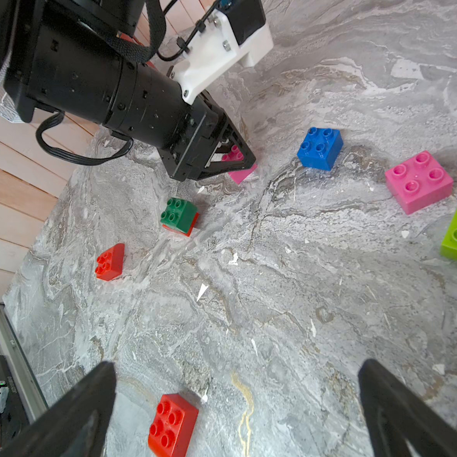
Would the blue lego brick @ (322,145) get closer to the centre if the camera's view shifted right?

yes

Which side of the blue lego brick @ (322,145) would you tap to send it away from the middle of the picture, right or left?

left

